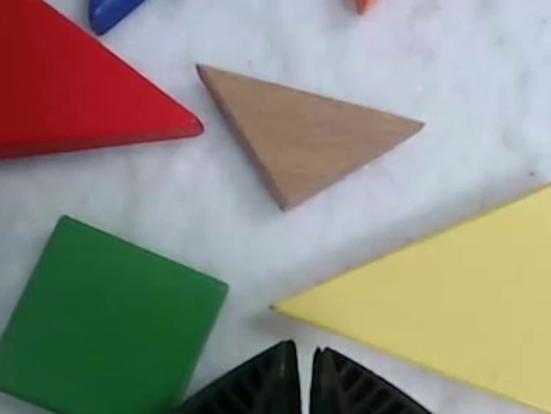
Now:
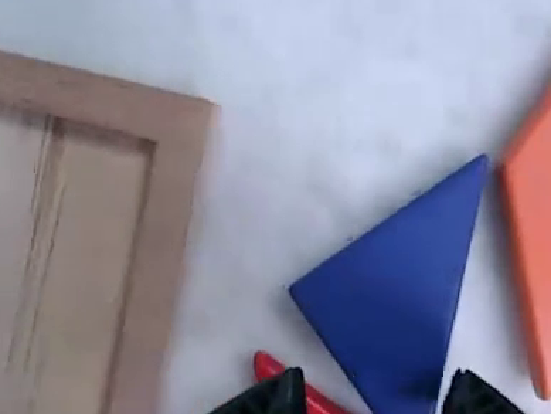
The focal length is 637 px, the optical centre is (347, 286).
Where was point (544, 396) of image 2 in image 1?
[360, 7]
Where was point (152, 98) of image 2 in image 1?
out of view
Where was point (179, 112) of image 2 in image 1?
out of view
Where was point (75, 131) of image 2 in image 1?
out of view
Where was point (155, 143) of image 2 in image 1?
out of view
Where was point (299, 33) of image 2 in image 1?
out of view
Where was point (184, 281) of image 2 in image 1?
out of view
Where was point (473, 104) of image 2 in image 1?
out of view
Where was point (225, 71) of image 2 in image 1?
out of view
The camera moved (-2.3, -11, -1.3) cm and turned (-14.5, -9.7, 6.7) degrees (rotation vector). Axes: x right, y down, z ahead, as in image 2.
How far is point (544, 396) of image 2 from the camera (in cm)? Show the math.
In image 1: (360, 7)
Lens distortion: small
Corrected for the turn = (360, 7) rotated by (14.5, 9.7, -6.7) degrees = (431, -227)
Shift in y = -227 - 396 = -623 px
Pixels from centre = -227 - 286 = -513 px
Depth = (focal length * move down - pixels from centre * move ahead) / shift = (637 * (-11) - (-513) * (-1.3)) / (-623) = (-7007 - 666.9) / (-623) = -7673.9 / (-623) = 12.3 cm
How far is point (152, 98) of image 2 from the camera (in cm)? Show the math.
In image 1: out of view, so can't triangulate
Estimated depth ~ 12.9 cm
